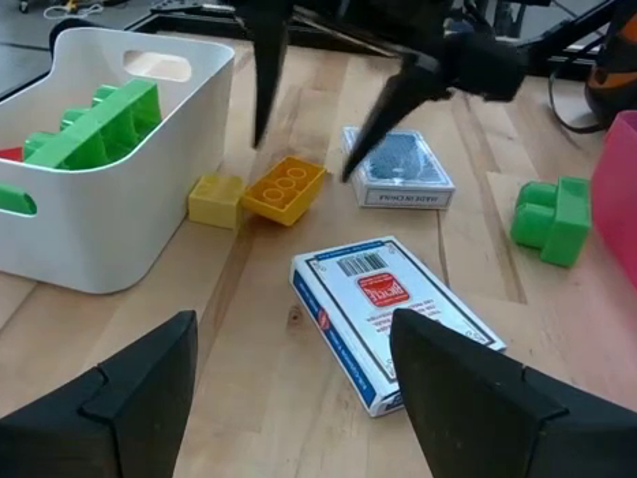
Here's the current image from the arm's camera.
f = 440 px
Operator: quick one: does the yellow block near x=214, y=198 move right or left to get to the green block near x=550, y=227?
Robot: right
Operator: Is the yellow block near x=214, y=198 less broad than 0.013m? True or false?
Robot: false
